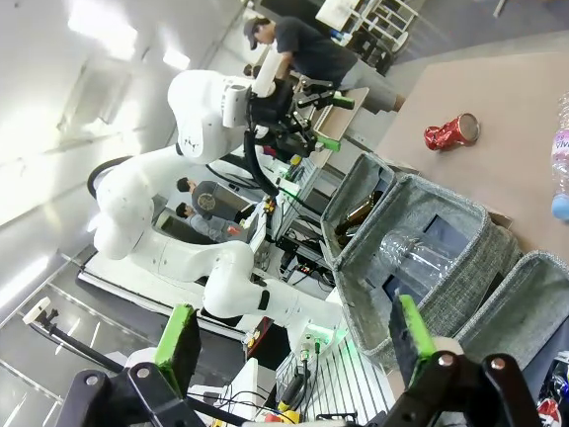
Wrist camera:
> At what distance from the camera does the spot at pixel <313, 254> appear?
About 254 centimeters.
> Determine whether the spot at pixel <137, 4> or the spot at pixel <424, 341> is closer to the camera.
The spot at pixel <424, 341>.
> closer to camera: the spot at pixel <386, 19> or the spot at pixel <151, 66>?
Going with the spot at pixel <151, 66>.
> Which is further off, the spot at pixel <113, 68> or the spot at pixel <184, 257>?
The spot at pixel <113, 68> is the farther one.
